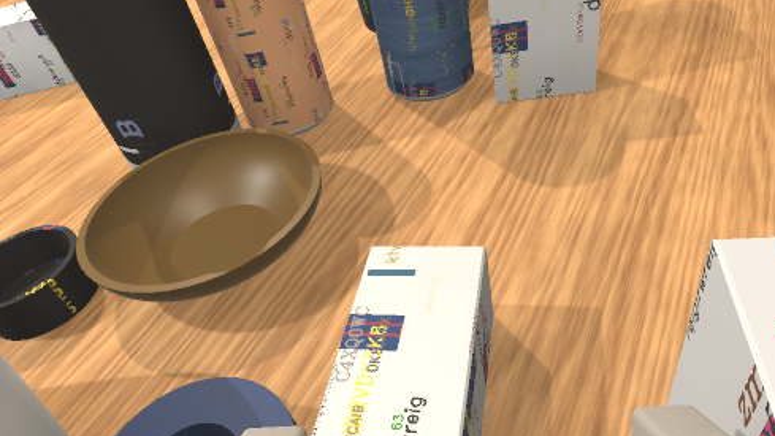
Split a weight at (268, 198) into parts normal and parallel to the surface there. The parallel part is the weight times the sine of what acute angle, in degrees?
28
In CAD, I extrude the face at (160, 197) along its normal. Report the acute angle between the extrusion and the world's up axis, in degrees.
42
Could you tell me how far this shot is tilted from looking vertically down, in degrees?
51
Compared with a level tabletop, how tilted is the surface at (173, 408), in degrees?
0
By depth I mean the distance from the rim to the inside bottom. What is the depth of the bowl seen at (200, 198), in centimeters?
2.6
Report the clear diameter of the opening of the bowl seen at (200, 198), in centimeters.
10.4
